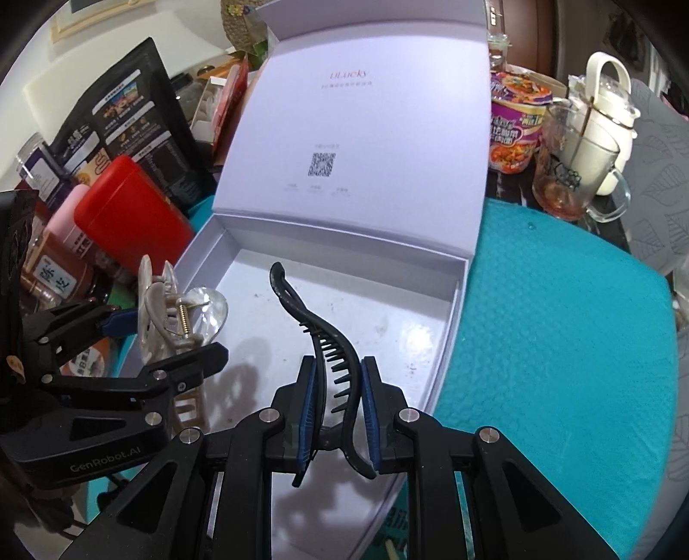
> What distance separates the spot at x=255, y=326 from the camera? Answer in a sentence.
From the lens, the spot at x=255, y=326 is about 21.6 cm away.
> Identify the one closer to the camera: the spot at x=212, y=242 or the spot at x=456, y=262. Answer in a sentence.
Of the spot at x=212, y=242 and the spot at x=456, y=262, nearest the camera position is the spot at x=456, y=262.
> I'd like the distance from the camera to the spot at x=165, y=189. Answer in a sentence.
The spot at x=165, y=189 sits 27.5 cm from the camera.
> Nearer to camera: the spot at x=225, y=232, or the spot at x=281, y=184? Answer in a sentence.
Of the spot at x=225, y=232 and the spot at x=281, y=184, the camera is closer to the spot at x=281, y=184.
> From where this photo was taken, how far away is the spot at x=243, y=113? Answer in a sentence.
The estimated depth of the spot at x=243, y=113 from the camera is 20.6 cm.
